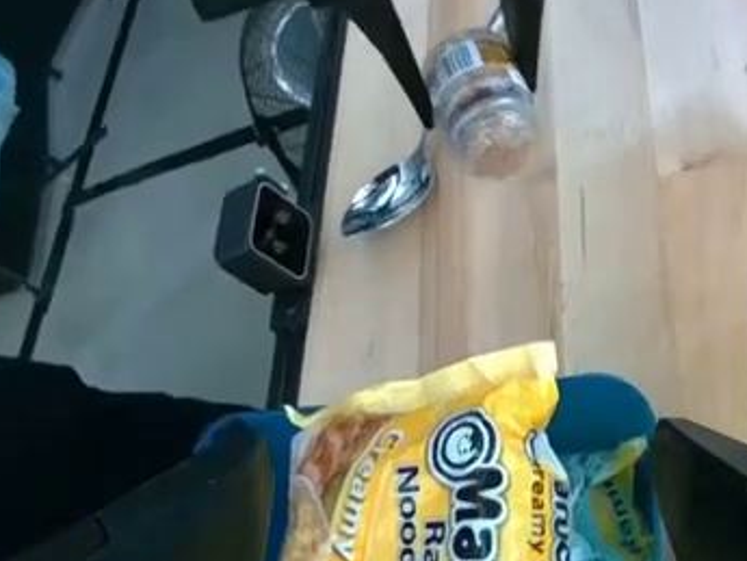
Quick one: fingertip distance to the ramen packet at (x=421, y=544)? Answer in inches. The ramen packet at (x=421, y=544) lies roughly 3.7 inches from the fingertips.
